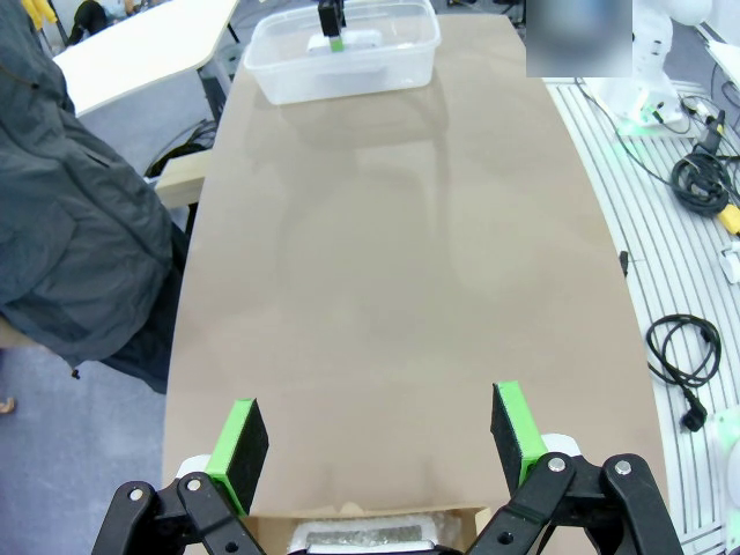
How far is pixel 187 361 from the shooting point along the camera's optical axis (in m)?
0.500

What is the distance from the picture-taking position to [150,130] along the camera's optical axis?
2216 millimetres

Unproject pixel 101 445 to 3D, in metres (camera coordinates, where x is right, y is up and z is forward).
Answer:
(-1.122, -0.666, 1.385)

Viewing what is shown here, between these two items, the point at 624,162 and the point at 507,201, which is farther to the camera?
the point at 624,162

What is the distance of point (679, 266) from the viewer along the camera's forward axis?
0.615 meters

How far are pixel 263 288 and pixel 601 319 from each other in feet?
1.409

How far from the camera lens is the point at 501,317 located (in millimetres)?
479

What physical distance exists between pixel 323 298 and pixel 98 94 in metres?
0.935

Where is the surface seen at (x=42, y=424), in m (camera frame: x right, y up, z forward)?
(-1.543, -0.656, 1.439)

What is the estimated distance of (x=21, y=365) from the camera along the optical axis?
1594mm

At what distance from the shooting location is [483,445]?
41.6 cm

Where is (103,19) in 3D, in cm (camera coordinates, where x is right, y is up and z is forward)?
(-240.4, 235.4, 263.5)

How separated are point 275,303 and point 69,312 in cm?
31.8

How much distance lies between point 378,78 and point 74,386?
180.0 centimetres

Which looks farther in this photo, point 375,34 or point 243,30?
point 243,30

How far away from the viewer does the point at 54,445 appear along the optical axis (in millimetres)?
1391

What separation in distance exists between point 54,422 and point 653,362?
2.146 m

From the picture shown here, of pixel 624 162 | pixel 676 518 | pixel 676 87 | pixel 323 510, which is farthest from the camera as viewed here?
pixel 676 87

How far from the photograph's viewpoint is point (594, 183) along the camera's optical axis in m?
0.712

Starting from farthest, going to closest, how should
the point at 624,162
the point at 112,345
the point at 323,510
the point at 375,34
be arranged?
the point at 624,162 > the point at 375,34 > the point at 112,345 > the point at 323,510

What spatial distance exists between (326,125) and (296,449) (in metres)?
0.497

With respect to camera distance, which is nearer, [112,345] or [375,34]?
[112,345]

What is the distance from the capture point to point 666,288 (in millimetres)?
601
